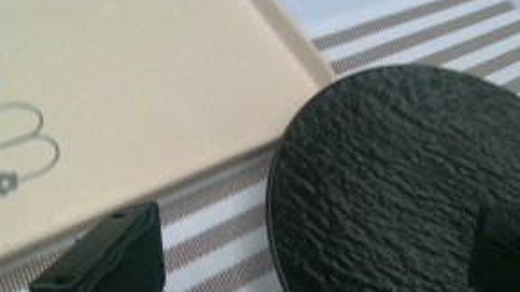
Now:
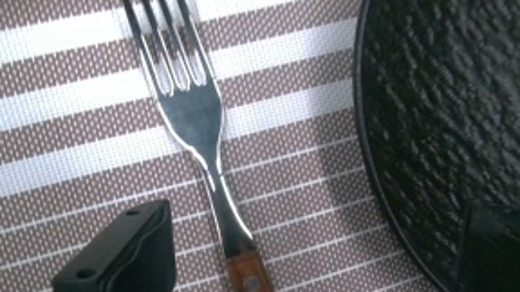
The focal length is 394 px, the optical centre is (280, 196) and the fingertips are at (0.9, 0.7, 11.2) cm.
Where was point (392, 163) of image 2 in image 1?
out of view
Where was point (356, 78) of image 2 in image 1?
[277, 267]
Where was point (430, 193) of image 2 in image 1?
out of view
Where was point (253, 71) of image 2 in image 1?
[198, 283]
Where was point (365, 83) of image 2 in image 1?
[285, 269]
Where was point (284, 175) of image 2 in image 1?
out of view
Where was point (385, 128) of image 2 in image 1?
out of view
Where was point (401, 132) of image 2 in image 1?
out of view
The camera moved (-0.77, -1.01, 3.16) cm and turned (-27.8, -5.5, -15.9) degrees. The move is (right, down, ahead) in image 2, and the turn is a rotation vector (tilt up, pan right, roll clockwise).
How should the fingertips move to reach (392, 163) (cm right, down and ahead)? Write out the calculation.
Same point in image 1: out of view, so can't triangulate
Depth by eye ≈ 14.1 cm
Right of the camera = (x − centre x) × depth ÷ focal length = (392 − 280) × 14.1 ÷ 394 = 4.0 cm
Down from the camera = (y − centre y) × depth ÷ focal length = (163 − 196) × 14.1 ÷ 394 = -1.2 cm
Offset = (right, down, depth) − fingertips = (4.0, -1.2, 14.1) − (0.9, 0.7, 11.2) = (3.1, -1.9, 2.9) cm
Would the fingertips close on that exact spot? no
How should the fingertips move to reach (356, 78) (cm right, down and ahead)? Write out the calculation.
Same point in image 1: (277, 267)
Lens distortion: small
Without the rotation = (277, 267) rotated by (27.8, 5.5, 15.9) degrees = (323, 75)
Shift in x = 323 − 356 = -33 px
Pixels from centre = 323 − 280 = 43 px
Depth = (focal length × move right − pixels from centre × move ahead) ÷ shift = (394 × (-0.77) − 43 × 3.16) ÷ (-33) = (-303.38 − 135.88) ÷ (-33) = -439.26 ÷ (-33) = 13.3 cm
Right of the camera = (x − centre x) × depth ÷ focal length = (356 − 280) × 13.3 ÷ 394 = 2.6 cm
Down from the camera = (y − centre y) × depth ÷ focal length = (78 − 196) × 13.3 ÷ 394 = -4.0 cm
Offset = (right, down, depth) − fingertips = (2.6, -4.0, 13.3) − (0.9, 0.7, 11.2) = (1.7, -4.7, 2.1) cm
Would the fingertips close on that exact spot? no
